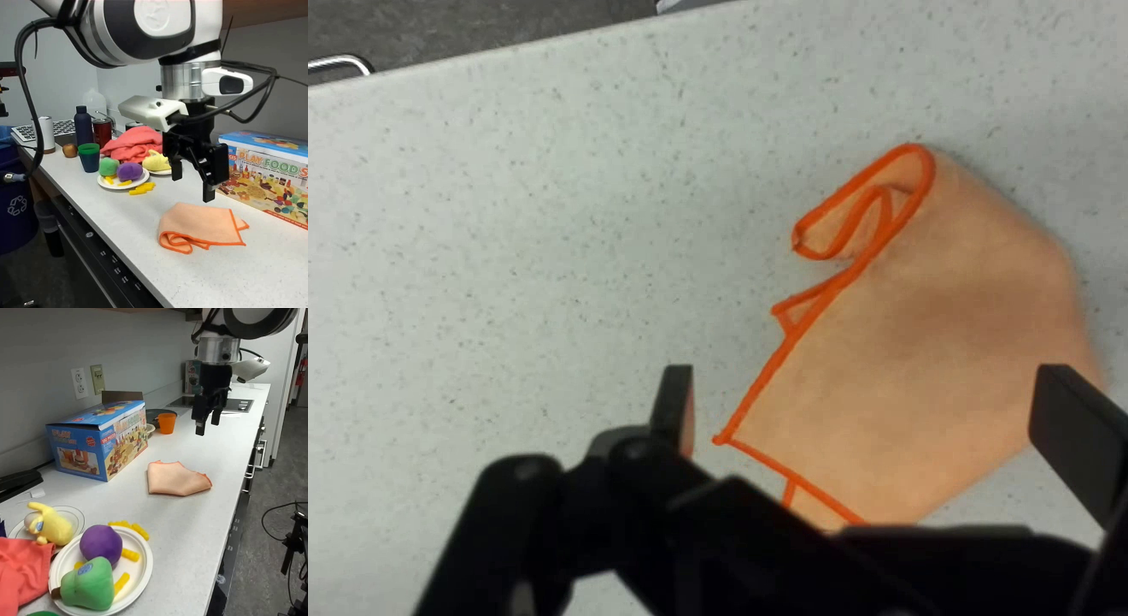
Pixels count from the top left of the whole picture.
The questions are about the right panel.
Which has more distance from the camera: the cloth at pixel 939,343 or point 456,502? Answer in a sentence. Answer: Comparing the cloth at pixel 939,343 and point 456,502, the more distant object is point 456,502.
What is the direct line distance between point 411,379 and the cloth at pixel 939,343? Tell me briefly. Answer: Point 411,379 and the cloth at pixel 939,343 are 10.8 in apart.
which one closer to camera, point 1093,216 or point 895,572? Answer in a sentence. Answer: In this photo, of point 1093,216 and point 895,572, the one closer to the camera is point 895,572.
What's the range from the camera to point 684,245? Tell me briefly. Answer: In camera coordinates, point 684,245 has a depth of 11.9 in.
